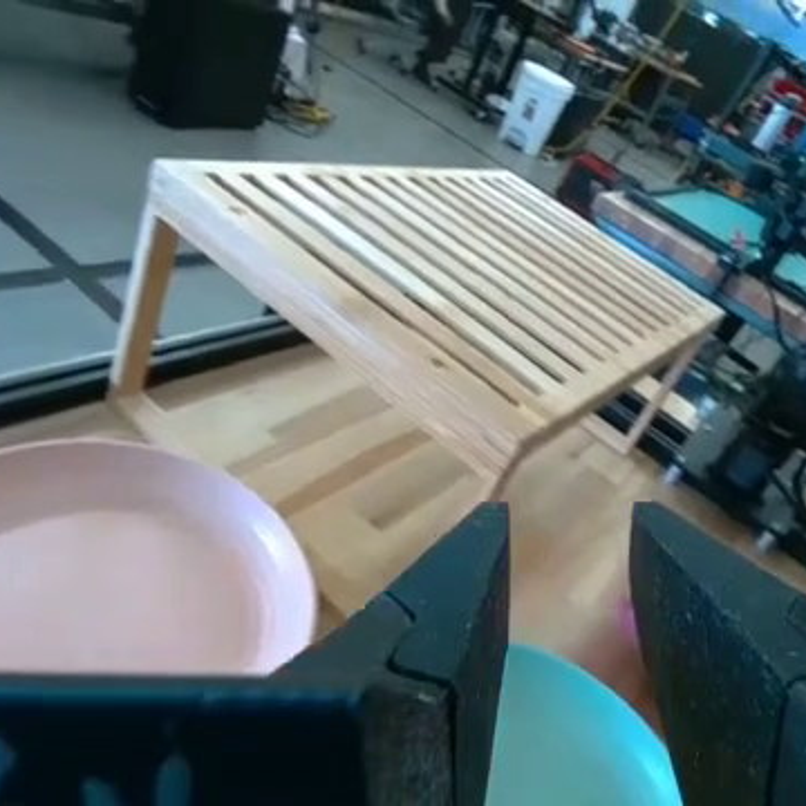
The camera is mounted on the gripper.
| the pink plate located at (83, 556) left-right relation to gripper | left |
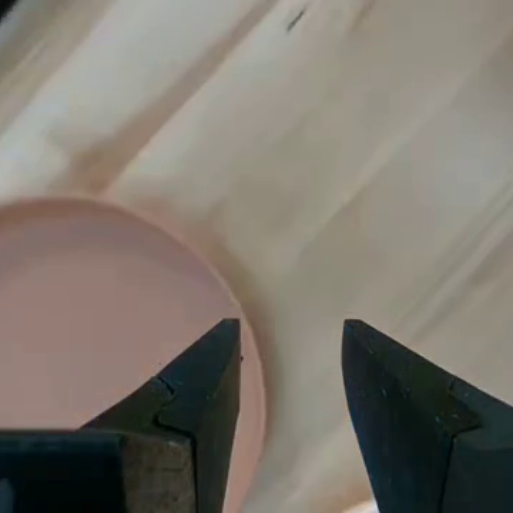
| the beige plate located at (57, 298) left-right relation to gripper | left |
